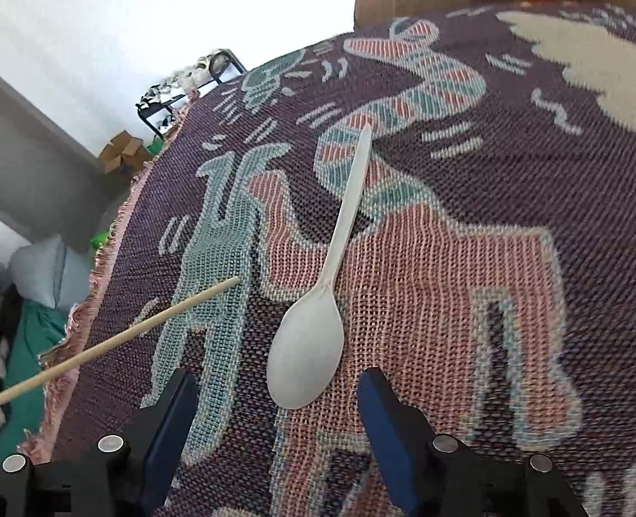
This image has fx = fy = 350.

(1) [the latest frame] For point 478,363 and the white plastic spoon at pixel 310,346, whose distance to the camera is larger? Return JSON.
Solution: {"result": "white plastic spoon at pixel 310,346"}
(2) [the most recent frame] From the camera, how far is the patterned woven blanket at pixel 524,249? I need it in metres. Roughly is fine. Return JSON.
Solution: {"result_m": 0.13}
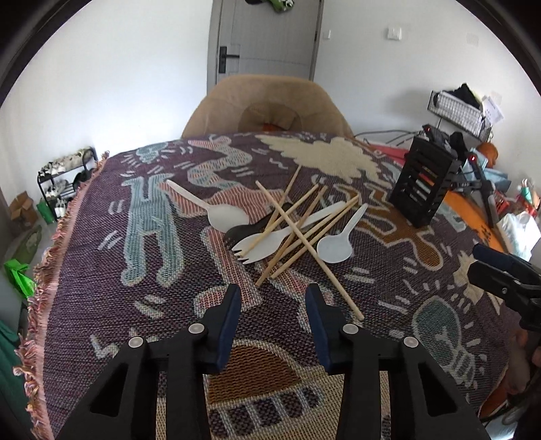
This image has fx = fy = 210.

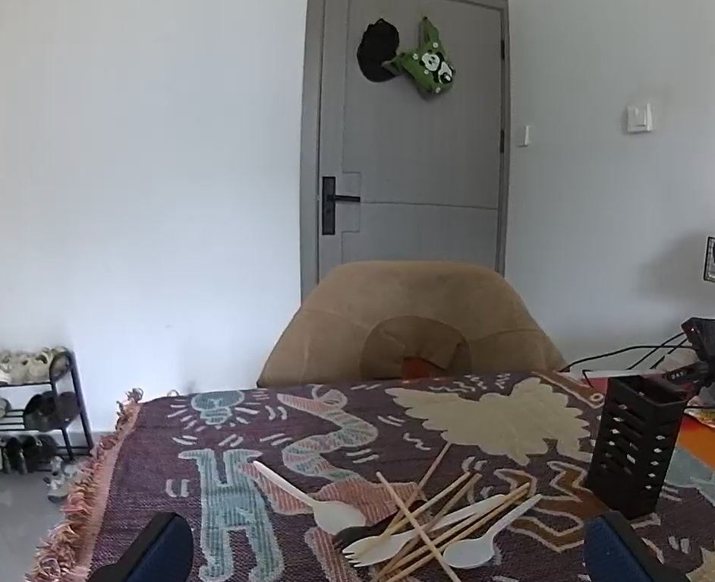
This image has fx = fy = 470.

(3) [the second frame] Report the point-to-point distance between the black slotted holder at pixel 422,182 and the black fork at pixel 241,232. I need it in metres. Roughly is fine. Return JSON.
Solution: {"result_m": 0.26}
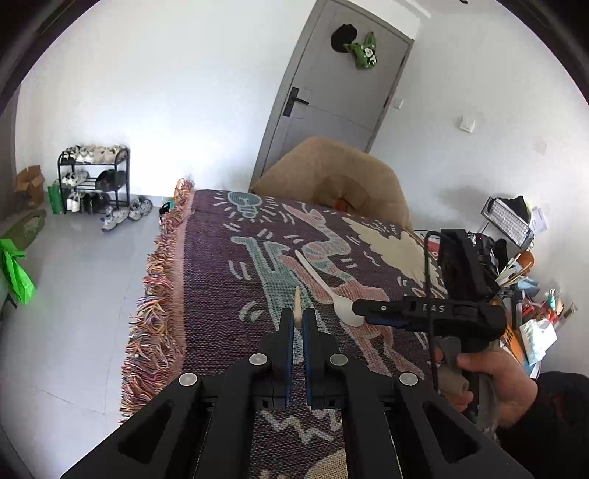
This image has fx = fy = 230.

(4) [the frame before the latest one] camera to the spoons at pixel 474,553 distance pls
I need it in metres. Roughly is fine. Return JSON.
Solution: {"result_m": 0.32}
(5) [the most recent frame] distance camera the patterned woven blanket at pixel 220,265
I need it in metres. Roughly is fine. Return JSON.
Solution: {"result_m": 0.30}
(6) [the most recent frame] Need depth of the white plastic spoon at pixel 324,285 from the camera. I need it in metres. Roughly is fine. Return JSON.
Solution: {"result_m": 0.33}
